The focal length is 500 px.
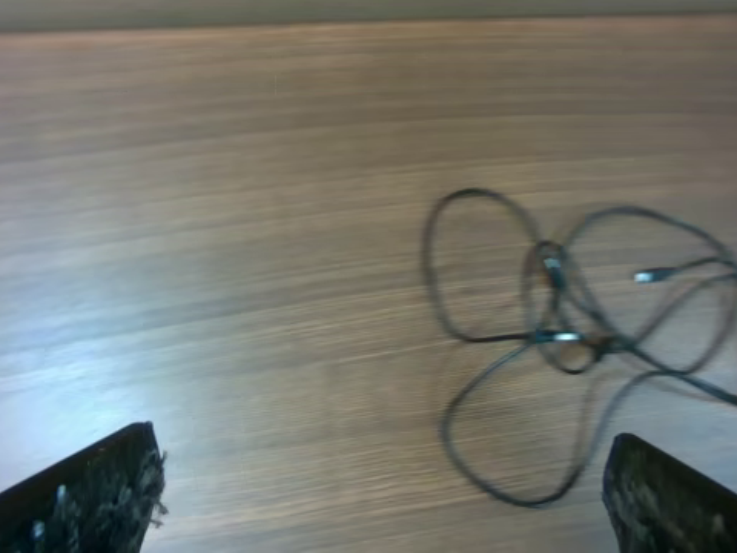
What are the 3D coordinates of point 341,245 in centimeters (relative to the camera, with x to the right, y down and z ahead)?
(-1.9, -2.3, 37.3)

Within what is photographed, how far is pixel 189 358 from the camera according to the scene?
34.7cm

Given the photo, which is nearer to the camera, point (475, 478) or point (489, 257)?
point (475, 478)

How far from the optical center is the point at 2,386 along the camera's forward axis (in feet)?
1.100

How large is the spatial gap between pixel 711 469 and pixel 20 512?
426 millimetres

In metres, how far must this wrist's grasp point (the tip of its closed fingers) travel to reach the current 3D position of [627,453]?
0.044

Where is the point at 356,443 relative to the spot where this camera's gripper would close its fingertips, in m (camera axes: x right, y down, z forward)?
(-0.011, 0.080, 0.245)

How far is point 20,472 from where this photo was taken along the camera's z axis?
324 mm

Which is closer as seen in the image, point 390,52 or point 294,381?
point 294,381

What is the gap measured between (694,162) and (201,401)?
43.6cm

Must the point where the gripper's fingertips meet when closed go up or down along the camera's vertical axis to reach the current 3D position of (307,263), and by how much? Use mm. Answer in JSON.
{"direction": "up", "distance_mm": 43}

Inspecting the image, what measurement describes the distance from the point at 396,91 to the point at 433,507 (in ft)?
1.038

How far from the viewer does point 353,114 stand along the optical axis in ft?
1.308

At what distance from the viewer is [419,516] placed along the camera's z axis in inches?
13.02

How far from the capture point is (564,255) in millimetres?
382

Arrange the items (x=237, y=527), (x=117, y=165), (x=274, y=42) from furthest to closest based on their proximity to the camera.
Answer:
(x=274, y=42)
(x=117, y=165)
(x=237, y=527)

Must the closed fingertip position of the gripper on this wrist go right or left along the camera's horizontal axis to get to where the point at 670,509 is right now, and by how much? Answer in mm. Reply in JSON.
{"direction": "right", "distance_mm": 43}

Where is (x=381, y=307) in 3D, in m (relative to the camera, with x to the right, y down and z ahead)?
(0.010, 0.023, 0.363)

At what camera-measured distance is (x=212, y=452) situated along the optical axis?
0.333m

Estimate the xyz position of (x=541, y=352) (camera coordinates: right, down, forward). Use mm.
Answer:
(128, 56, 362)

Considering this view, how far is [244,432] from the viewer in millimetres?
337

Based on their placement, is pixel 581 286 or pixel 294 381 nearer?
pixel 294 381

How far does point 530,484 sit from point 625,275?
0.575ft

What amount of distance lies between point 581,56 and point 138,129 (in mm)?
372

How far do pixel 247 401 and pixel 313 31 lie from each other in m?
0.300

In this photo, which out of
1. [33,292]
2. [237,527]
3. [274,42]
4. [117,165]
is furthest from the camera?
[274,42]

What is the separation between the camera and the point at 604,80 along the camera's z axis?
42.3 centimetres
